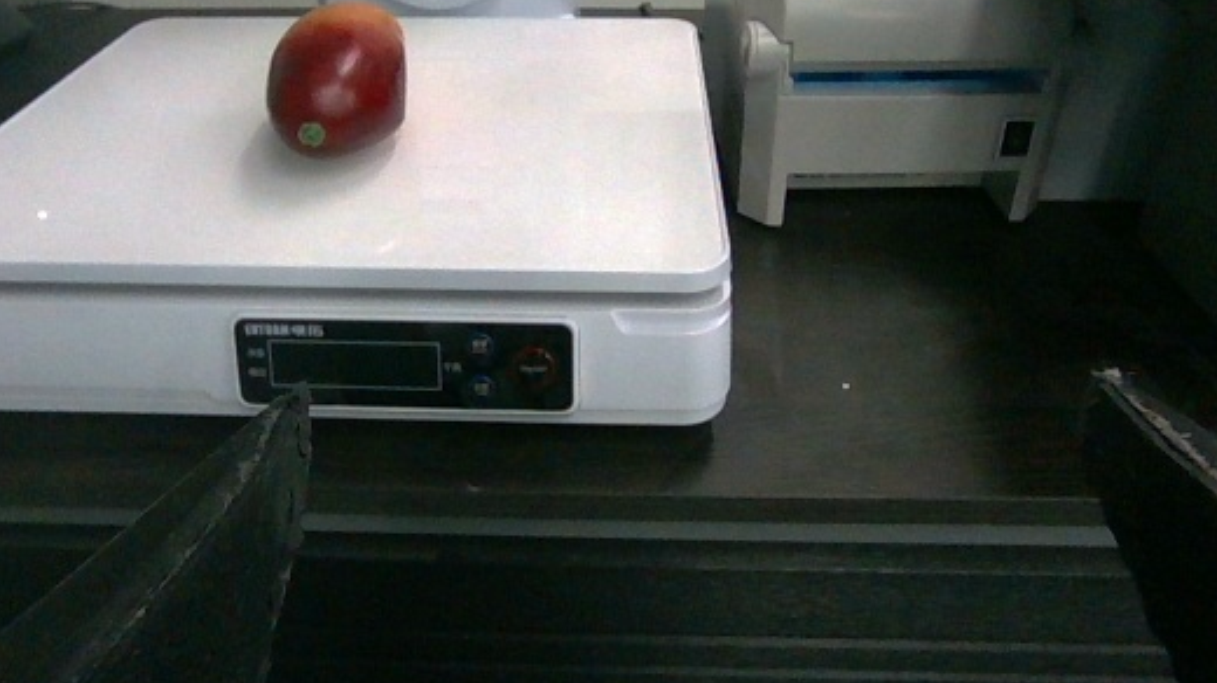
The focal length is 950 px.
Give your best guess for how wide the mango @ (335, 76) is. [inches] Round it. 2
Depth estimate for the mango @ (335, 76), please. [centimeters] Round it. 40
